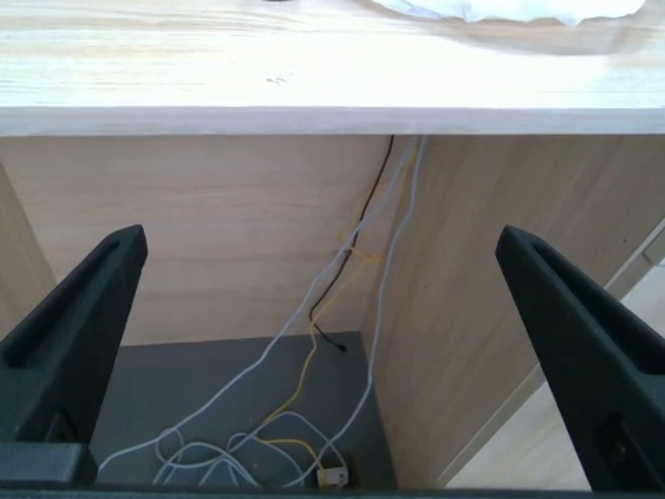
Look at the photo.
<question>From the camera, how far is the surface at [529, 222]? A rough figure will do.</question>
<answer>0.58 m</answer>
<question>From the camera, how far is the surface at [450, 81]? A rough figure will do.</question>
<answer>0.28 m</answer>
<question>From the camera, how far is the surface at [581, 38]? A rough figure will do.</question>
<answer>0.33 m</answer>
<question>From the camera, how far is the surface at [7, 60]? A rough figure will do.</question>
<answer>0.25 m</answer>
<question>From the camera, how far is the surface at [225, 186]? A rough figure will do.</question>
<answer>0.84 m</answer>
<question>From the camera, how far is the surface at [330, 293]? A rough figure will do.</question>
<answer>1.11 m</answer>
